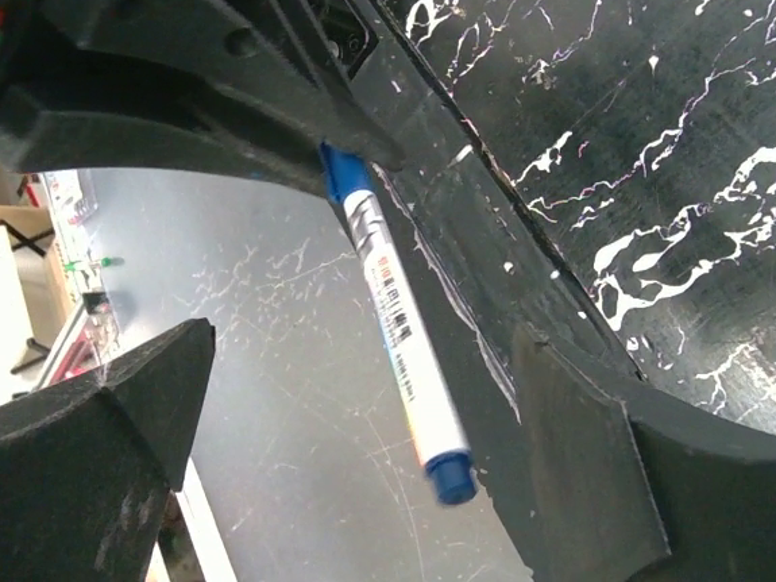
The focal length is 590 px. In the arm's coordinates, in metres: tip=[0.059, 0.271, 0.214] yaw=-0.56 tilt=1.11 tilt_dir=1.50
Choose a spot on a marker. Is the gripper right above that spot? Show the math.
Marker: at (433, 420)
Going straight down, the gripper lands at: (639, 307)
Gap right in the picture ≈ 0.029 m (measured parallel to the ground, though from here the point appears left of the landing spot)
Gap up in the picture ≈ -0.017 m
Picture right, in the arm's axes = (cos(yaw), sin(yaw)) = (cos(-0.56), sin(-0.56)) = (0.847, -0.531)
Picture up, in the arm's axes = (-sin(yaw), cos(yaw)) = (0.531, 0.847)
Move = gap right · picture right + gap up · picture up = 0.029 · (0.847, -0.531) + (-0.017) · (0.531, 0.847) = (0.016, -0.030) m
Goal = tip + move = (0.059, 0.271) + (0.016, -0.030) = (0.075, 0.241) m
Distance to move = √(0.016² + (-0.030)²) = 0.034 m
Lined up (within 0.02 m)? 0.034 ≥ 0.02, so no
